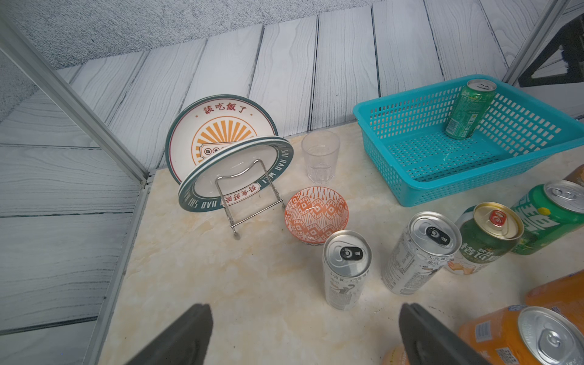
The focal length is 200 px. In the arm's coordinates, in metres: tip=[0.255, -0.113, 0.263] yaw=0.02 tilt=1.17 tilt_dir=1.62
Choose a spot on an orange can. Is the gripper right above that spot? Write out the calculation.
Orange can: pixel (524, 335)
Spot straight below the gripper: (313, 355)
Gap right in the image ≈ 0.203 m
Gap up in the image ≈ 0.004 m
Image right, in the arm's axes = (cos(yaw), sin(yaw)) = (cos(0.02), sin(0.02)) = (1.000, 0.020)
Image up, in the arm's axes = (-sin(yaw), cos(yaw)) = (-0.020, 1.000)
Move = gap right × image right + gap up × image up = 0.203 × (1.000, 0.020) + 0.004 × (-0.020, 1.000) = (0.203, 0.008) m
Target = tip + move = (0.255, -0.113) + (0.203, 0.008) = (0.458, -0.105) m
Distance to move = √(0.203² + 0.008²) = 0.203 m
Lined up (within 0.02 m)? 0.203 ≥ 0.02, so no
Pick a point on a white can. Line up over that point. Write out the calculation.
White can: pixel (430, 240)
Spot straight below the gripper: (313, 355)
Gap right in the image ≈ 0.138 m
Gap up in the image ≈ 0.085 m
Image right, in the arm's axes = (cos(yaw), sin(yaw)) = (cos(0.02), sin(0.02)) = (1.000, 0.020)
Image up, in the arm's axes = (-sin(yaw), cos(yaw)) = (-0.020, 1.000)
Move = gap right × image right + gap up × image up = 0.138 × (1.000, 0.020) + 0.085 × (-0.020, 1.000) = (0.136, 0.088) m
Target = tip + move = (0.255, -0.113) + (0.136, 0.088) = (0.391, -0.025) m
Distance to move = √(0.136² + 0.088²) = 0.162 m
Already lined up (within 0.02 m)? 0.162 ≥ 0.02, so no
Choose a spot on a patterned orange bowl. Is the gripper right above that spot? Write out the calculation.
Patterned orange bowl: pixel (317, 209)
Spot straight below the gripper: (313, 355)
Gap right in the image ≈ 0.020 m
Gap up in the image ≈ 0.219 m
Image right, in the arm's axes = (cos(yaw), sin(yaw)) = (cos(0.02), sin(0.02)) = (1.000, 0.020)
Image up, in the arm's axes = (-sin(yaw), cos(yaw)) = (-0.020, 1.000)
Move = gap right × image right + gap up × image up = 0.020 × (1.000, 0.020) + 0.219 × (-0.020, 1.000) = (0.016, 0.219) m
Target = tip + move = (0.255, -0.113) + (0.016, 0.219) = (0.271, 0.106) m
Distance to move = √(0.016² + 0.219²) = 0.220 m
Lined up (within 0.02 m)? 0.220 ≥ 0.02, so no
